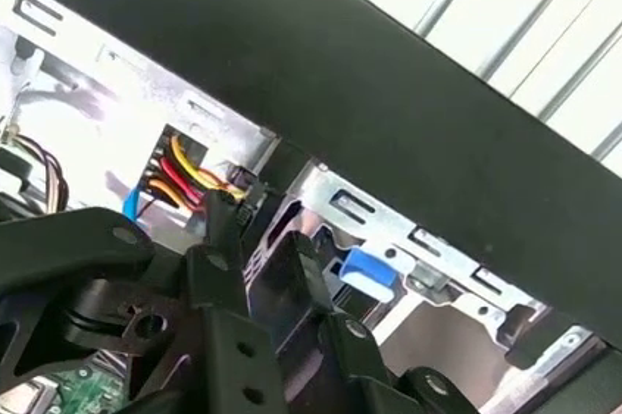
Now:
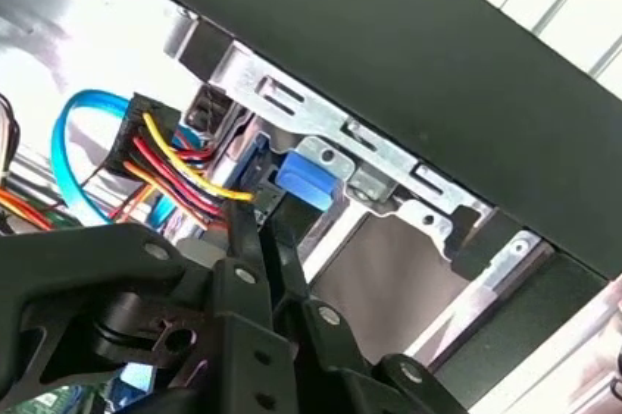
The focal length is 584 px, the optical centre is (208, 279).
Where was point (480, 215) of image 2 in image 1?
[535, 311]
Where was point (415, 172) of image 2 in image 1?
[476, 274]
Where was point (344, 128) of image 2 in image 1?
[411, 236]
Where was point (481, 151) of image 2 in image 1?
[541, 260]
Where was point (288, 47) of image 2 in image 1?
[365, 168]
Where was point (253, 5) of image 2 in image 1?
[334, 131]
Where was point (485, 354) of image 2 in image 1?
out of view
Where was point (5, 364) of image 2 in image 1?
on the gripper
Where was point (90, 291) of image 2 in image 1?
on the gripper
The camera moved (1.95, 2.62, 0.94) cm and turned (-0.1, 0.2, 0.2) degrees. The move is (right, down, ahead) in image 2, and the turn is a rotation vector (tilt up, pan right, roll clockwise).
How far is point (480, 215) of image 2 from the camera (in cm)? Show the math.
Match in image 1: (535, 311)
Lens distortion: small
Without the rotation = (535, 311) rotated by (0.1, -0.2, -0.2) degrees = (532, 309)
Parallax in y = 309 - 215 = 94 px
Pixels from centre = 309 - 279 = 30 px
Depth = (focal length · move down - pixels from centre · move ahead) / parallax = (584 · 2.62 - 30 · 0.94) / 94 = (1530.08 - 28.2) / 94 = 1501.88 / 94 = 16.0 cm
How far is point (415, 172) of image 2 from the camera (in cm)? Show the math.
Match in image 1: (476, 274)
Lens distortion: small
Without the rotation = (476, 274) rotated by (0.1, -0.2, -0.2) degrees = (474, 272)
Parallax in y = 272 - 172 = 100 px
Pixels from centre = 272 - 279 = -7 px
Depth = (focal length · move down - pixels from centre · move ahead) / parallax = (584 · 2.62 - (-7) · 0.94) / 100 = (1530.08 - (-6.58)) / 100 = 1536.66 / 100 = 15.4 cm
